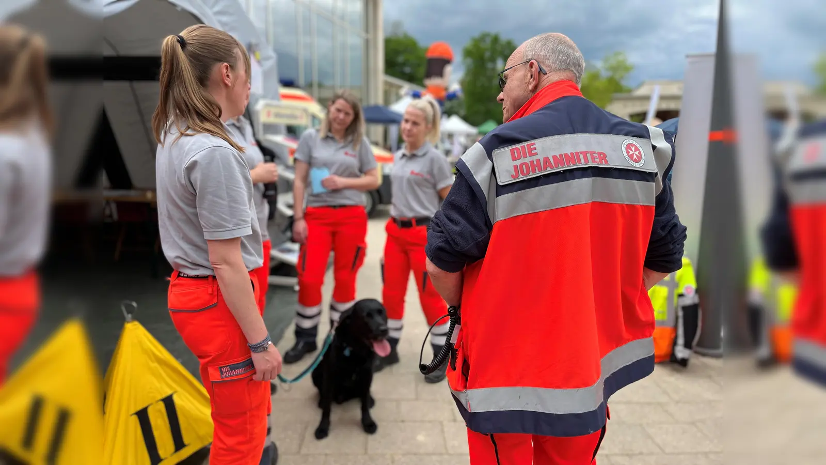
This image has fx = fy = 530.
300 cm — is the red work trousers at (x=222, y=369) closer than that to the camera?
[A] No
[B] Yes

[B] Yes

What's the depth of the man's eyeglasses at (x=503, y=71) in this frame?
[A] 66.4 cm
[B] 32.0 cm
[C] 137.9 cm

[C] 137.9 cm

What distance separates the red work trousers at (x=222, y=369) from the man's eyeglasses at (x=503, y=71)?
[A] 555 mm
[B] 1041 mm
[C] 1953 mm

[B] 1041 mm

